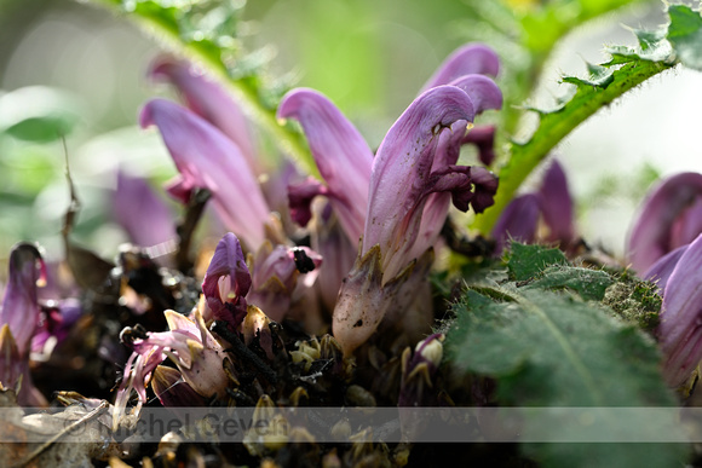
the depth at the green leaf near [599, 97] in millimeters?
That's 198 mm.

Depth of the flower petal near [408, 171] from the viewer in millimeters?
I'd say 185 mm.

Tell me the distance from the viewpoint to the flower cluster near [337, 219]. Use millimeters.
207 mm.

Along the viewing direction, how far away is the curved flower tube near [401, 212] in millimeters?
That's 186 mm.

